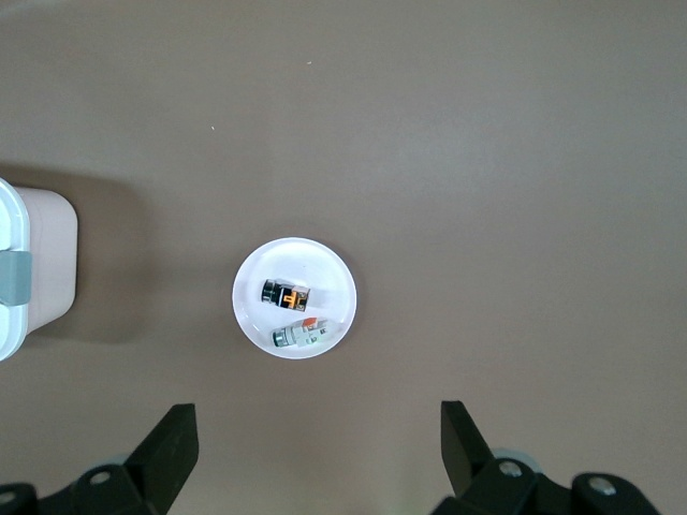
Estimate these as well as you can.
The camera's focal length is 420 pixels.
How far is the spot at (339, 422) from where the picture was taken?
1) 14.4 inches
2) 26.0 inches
2
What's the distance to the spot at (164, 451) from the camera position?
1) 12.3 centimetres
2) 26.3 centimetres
1
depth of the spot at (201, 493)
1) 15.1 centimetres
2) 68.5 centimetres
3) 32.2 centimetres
2
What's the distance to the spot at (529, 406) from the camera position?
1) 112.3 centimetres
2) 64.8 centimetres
2
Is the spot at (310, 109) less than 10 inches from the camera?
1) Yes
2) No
2
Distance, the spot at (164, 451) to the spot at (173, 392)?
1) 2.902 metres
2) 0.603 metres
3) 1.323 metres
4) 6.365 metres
2
